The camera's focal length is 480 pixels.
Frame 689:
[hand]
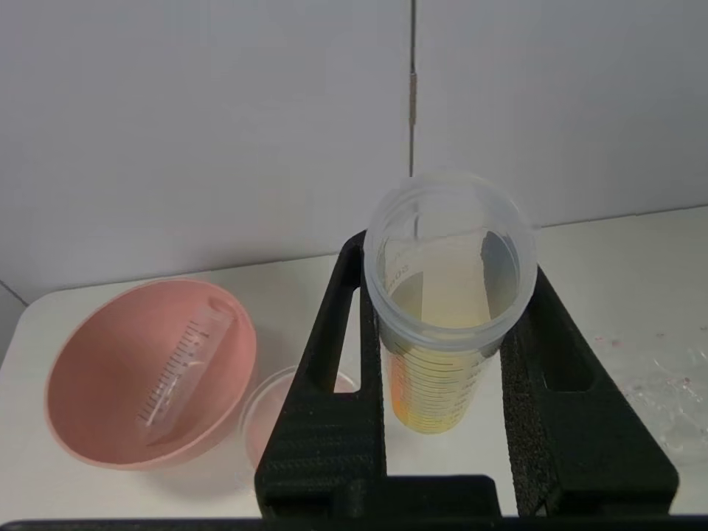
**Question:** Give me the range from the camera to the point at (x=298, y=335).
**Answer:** About 45.0 cm.

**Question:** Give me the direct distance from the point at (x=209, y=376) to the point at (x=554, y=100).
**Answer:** About 36.7 cm.

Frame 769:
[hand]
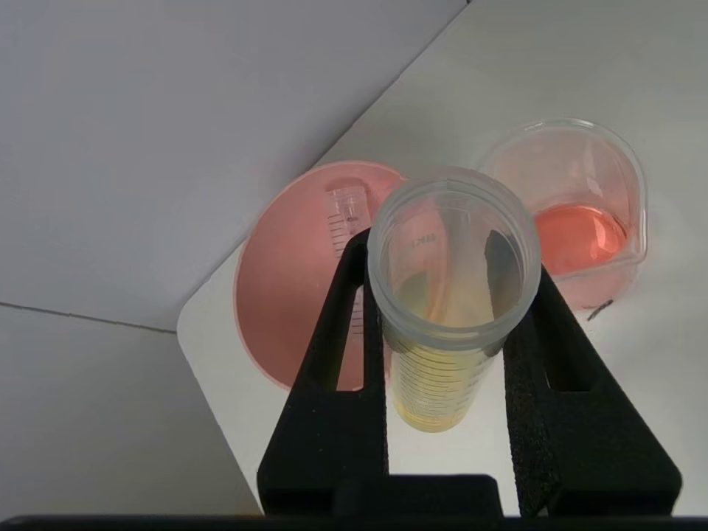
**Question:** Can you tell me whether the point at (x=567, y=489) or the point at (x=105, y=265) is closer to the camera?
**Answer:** The point at (x=567, y=489).

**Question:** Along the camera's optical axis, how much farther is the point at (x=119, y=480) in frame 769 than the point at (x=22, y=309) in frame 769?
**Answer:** About 24.9 cm.

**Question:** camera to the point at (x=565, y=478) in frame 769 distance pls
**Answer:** About 6.3 cm.

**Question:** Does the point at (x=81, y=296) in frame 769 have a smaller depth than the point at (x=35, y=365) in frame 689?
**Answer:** Yes.

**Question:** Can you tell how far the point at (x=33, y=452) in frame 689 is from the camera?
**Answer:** About 41.3 cm.

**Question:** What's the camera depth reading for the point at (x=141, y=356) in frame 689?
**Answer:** About 42.2 cm.

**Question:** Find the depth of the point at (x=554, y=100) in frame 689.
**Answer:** About 37.1 cm.

